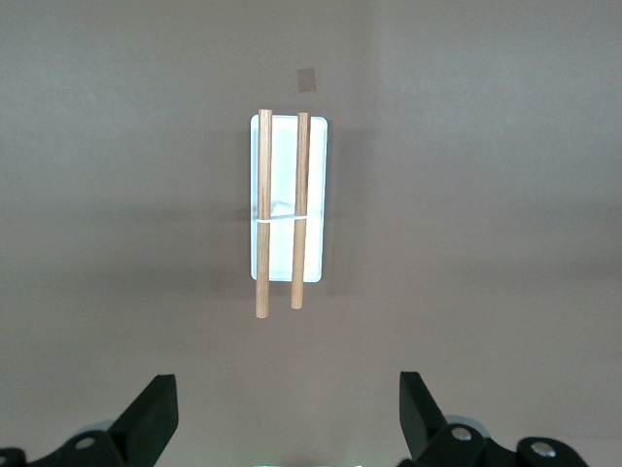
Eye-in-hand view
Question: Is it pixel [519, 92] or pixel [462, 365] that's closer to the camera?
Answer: pixel [519, 92]

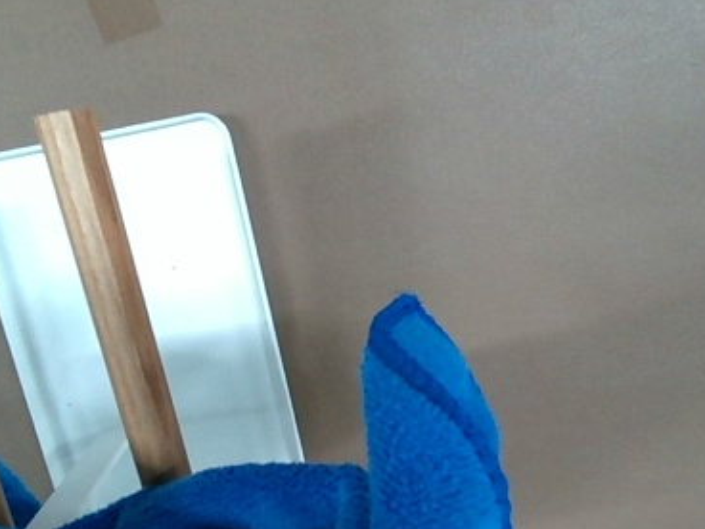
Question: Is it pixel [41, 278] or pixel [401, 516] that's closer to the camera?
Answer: pixel [401, 516]

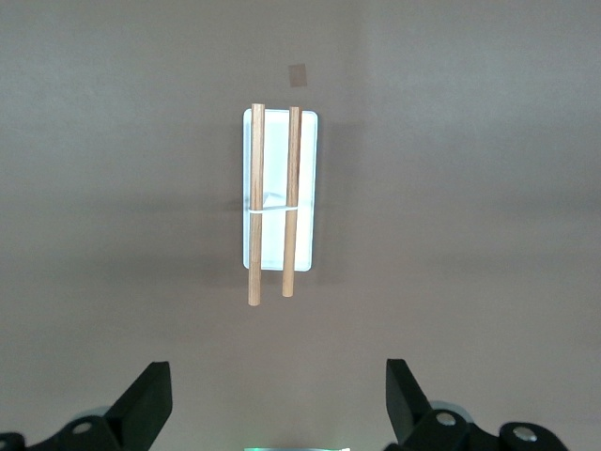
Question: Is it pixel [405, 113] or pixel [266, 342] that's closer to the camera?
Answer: pixel [405, 113]

